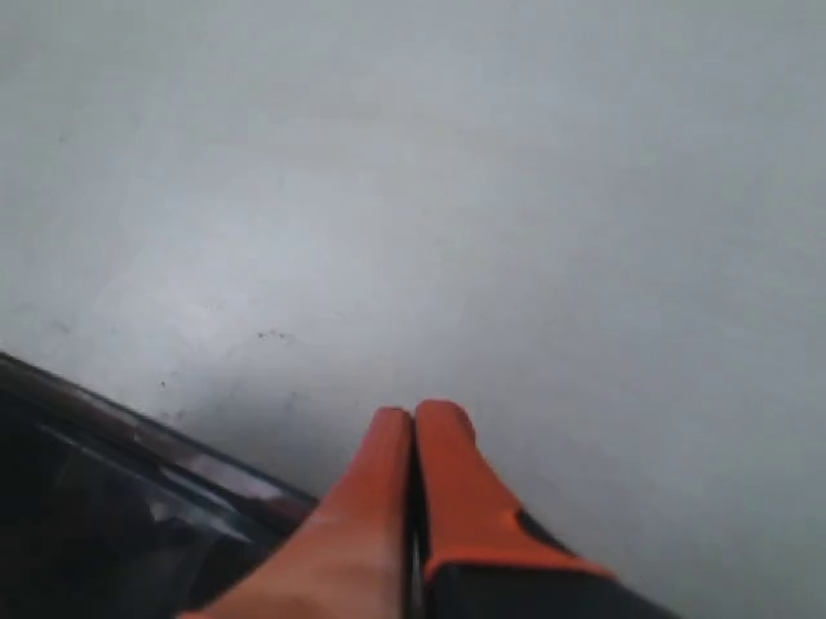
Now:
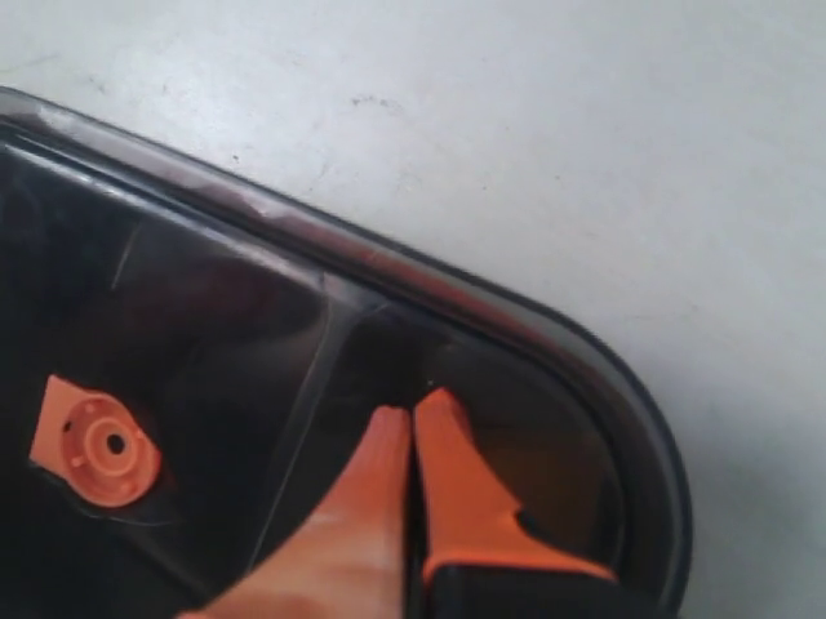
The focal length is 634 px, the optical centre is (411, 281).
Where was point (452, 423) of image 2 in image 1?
on the gripper
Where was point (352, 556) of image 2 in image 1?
on the gripper
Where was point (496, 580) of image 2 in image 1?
on the gripper
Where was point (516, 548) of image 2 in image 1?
on the gripper
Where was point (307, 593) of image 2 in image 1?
on the gripper
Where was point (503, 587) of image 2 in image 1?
on the gripper
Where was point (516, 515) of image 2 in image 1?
on the gripper
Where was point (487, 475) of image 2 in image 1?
on the gripper
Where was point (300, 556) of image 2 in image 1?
on the gripper
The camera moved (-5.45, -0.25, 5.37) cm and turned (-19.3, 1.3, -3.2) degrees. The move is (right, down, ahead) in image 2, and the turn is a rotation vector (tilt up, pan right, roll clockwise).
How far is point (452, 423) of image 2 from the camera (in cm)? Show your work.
In image 1: it moves with the camera, so can't triangulate
Depth by eye ≈ 10.6 cm
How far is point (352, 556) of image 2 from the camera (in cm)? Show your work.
In image 1: it moves with the camera, so can't triangulate
Depth by eye ≈ 7.1 cm
